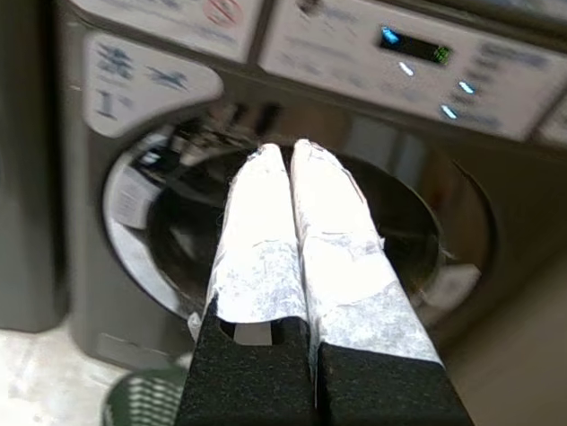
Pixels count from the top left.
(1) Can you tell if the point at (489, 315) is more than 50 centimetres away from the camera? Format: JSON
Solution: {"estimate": true}
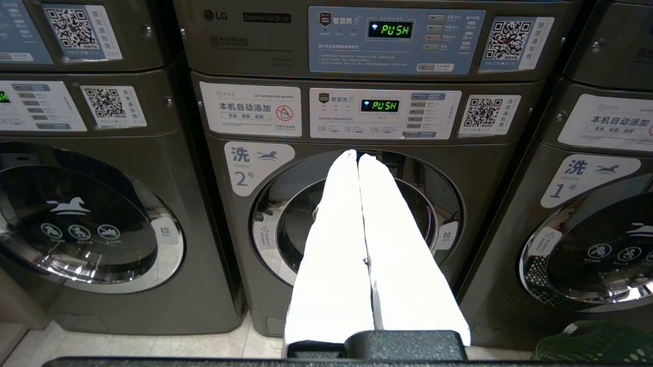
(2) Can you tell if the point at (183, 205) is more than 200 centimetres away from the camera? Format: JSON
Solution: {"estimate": false}
